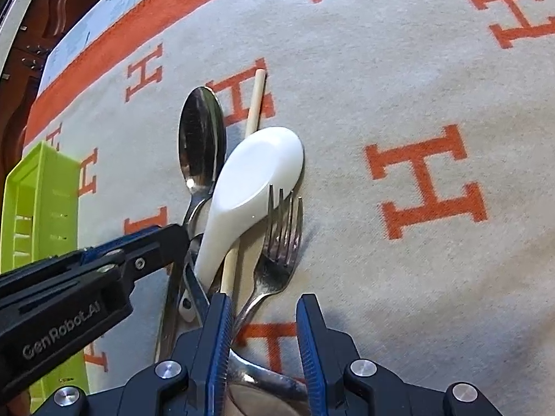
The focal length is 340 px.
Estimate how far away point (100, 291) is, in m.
0.096
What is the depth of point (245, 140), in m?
0.176
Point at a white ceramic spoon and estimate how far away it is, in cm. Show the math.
Location: (268, 157)
Opposite edges: (201, 241), (294, 133)
Size in pixels = sqrt((294 - 201)**2 + (241 - 133)**2) = 143 px
Physical size ~ 7.3 cm
Distance from the camera = focal length * physical size / size in pixels = 340 * 7.3 / 143 = 17.4 cm
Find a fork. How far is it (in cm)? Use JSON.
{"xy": [278, 258], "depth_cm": 16.4}
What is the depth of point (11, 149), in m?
0.470
